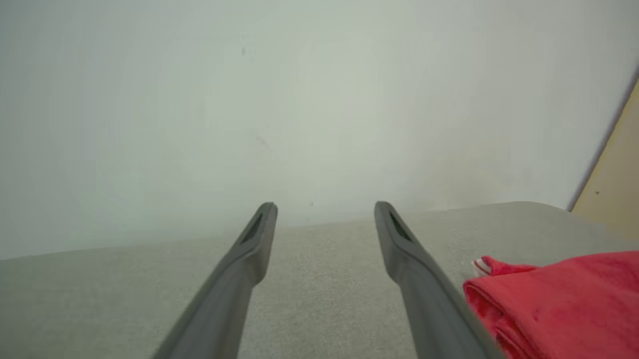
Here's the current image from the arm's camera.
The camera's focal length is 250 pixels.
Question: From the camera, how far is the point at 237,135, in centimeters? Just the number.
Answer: 51.3

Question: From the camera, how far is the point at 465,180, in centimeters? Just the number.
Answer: 77.5

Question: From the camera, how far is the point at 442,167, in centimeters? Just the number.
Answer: 72.5

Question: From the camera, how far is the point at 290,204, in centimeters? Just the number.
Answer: 61.1

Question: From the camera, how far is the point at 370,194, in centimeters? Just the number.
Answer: 67.8

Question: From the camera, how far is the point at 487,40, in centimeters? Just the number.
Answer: 61.7

